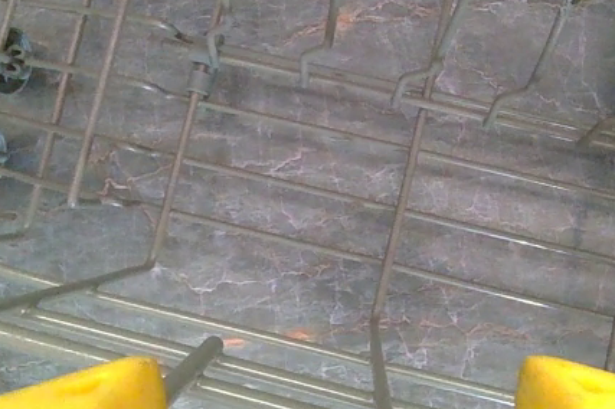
A vertical line starts at the photo's centre and slides sideways. To cross the rack seen at (114, 19) before reaching a side edge, which way should it slide, right or left?
(a) left (b) right
a
Suppose the planner mirrors the frame horizontally. Which side, right or left, holds the rack seen at (114, 19)?
(a) left (b) right
b
